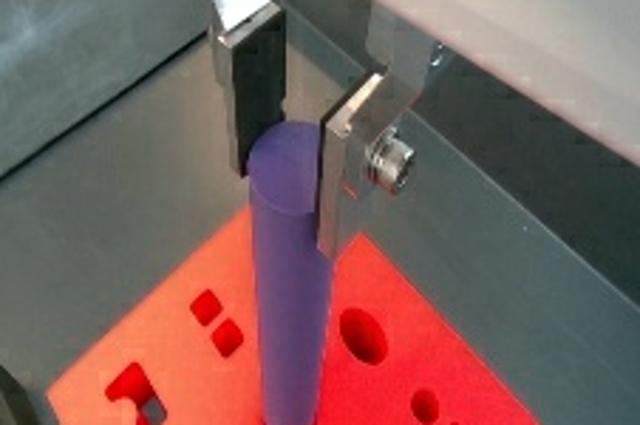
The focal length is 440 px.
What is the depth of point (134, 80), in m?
0.488
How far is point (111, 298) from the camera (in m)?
0.380
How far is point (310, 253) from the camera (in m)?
0.152
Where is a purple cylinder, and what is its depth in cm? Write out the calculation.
Pixel: (293, 273)
Edge pixels: (255, 284), (329, 279)
Size in the image = sqrt((329 - 255)^2 + (284 - 279)^2) = 74 px
True size ≈ 2.8 cm
Depth = focal length * true size / size in the image = 440 * 2.8 / 74 = 16.6 cm
